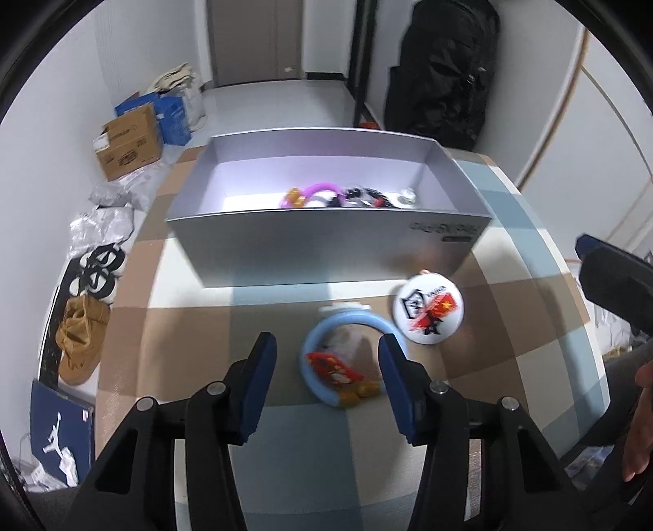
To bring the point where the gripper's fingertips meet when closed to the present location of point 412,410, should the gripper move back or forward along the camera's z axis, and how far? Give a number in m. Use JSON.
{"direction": "back", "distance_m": 0.066}

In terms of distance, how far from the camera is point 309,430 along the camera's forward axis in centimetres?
11.3

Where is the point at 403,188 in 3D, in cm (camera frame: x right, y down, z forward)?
(7.1, -8.2, 21.4)

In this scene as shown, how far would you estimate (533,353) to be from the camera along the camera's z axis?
13.7 cm

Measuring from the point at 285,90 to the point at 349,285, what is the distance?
6.687 feet

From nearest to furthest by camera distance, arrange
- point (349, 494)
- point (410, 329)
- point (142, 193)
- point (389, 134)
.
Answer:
point (349, 494) < point (410, 329) < point (389, 134) < point (142, 193)

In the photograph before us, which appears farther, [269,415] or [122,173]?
[122,173]

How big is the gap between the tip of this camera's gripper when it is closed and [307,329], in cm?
1.9

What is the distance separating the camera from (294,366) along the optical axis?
0.13 meters

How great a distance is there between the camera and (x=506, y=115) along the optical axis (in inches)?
12.33

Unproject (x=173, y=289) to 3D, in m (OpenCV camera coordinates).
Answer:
(-0.105, 0.007, 0.152)

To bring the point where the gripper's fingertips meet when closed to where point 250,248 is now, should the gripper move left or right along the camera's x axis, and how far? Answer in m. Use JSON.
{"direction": "left", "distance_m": 0.039}

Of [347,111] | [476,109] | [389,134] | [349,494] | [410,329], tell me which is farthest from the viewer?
[347,111]

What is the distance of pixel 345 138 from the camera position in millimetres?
170

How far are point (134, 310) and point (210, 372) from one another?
77mm

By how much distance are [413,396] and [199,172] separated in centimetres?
16.7

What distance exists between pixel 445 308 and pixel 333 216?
0.08 m

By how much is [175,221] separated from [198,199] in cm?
4.5

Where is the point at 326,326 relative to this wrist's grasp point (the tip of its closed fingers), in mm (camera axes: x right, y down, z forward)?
(1, -9, 5)

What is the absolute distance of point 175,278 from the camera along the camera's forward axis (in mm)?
156

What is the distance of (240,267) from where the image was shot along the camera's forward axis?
0.459 ft

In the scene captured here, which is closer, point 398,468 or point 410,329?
point 398,468

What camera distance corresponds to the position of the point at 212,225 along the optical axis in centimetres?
11.0

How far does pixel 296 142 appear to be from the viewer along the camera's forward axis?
17.0cm

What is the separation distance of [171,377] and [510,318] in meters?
0.24

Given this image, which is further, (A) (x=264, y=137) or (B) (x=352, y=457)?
(A) (x=264, y=137)

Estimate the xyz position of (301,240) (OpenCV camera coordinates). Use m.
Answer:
(-0.012, -0.019, 0.127)
